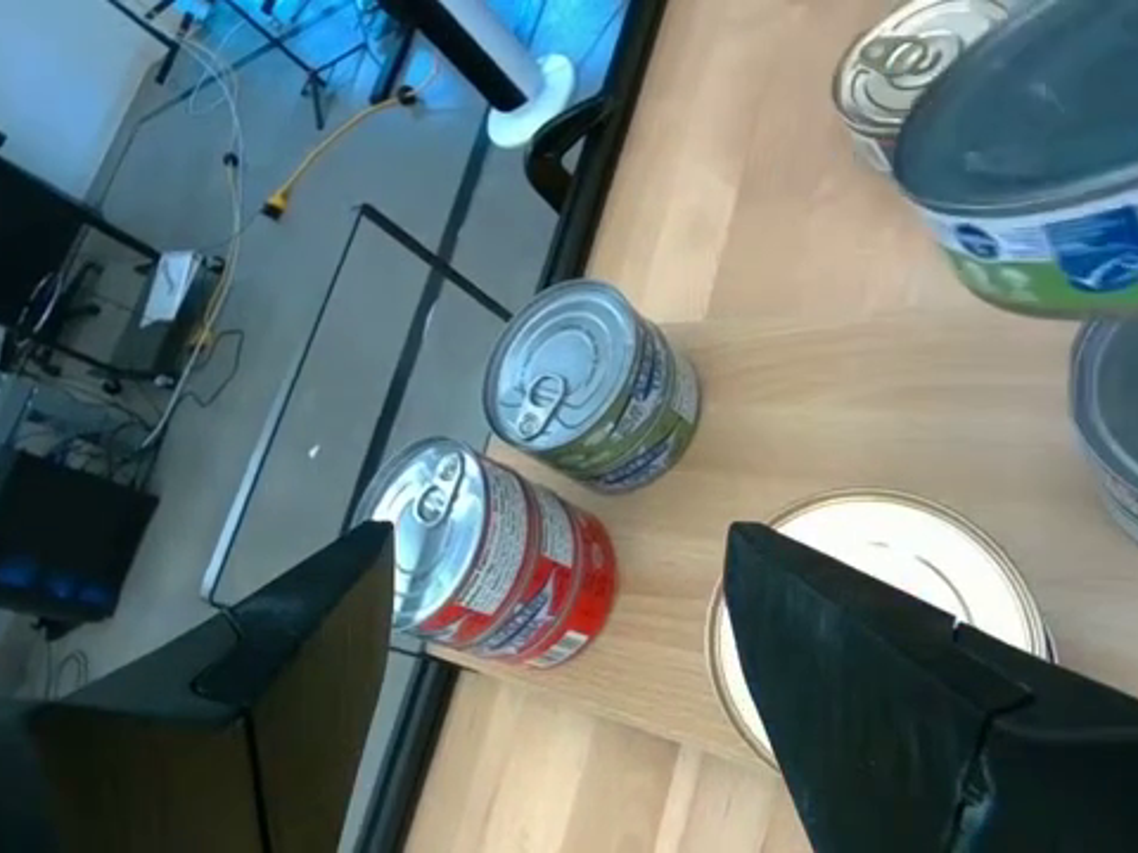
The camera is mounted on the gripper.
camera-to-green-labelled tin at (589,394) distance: 333mm
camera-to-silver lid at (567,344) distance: 353mm
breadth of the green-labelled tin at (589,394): 102mm
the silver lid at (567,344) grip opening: 83mm
